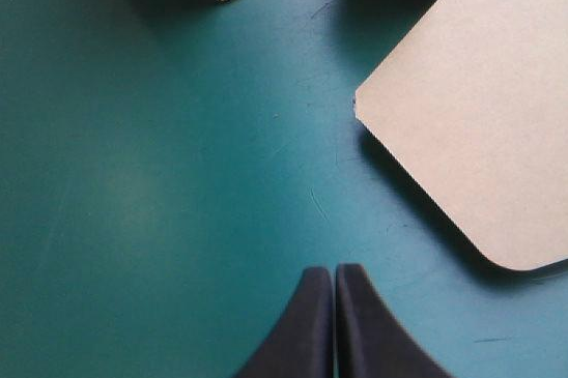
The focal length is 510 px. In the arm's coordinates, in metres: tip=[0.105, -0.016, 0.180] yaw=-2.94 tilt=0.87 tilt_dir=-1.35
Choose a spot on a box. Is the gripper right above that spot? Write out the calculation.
Box: at (538, 121)
Spot straight below the gripper: (338, 371)
Gap right in the picture: about 0.106 m
Gap up in the picture: about 0.117 m
Picture right, in the arm's axes = (cos(yaw), sin(yaw)) = (cos(-2.94), sin(-2.94)) = (-0.980, -0.200)
Picture up, in the arm's axes = (-sin(yaw), cos(yaw)) = (0.200, -0.980)
Move = gap right * picture right + gap up * picture up = 0.106 * (-0.980, -0.200) + 0.117 * (0.200, -0.980) = (-0.080, -0.136) m
Goal = tip + move = (0.105, -0.016) + (-0.080, -0.136) = (0.025, -0.152) m
Length of the move = sqrt((-0.080)^2 + (-0.136)^2) = 0.158 m
Lined up (within 0.02 m)? 0.158 >= 0.02, so no
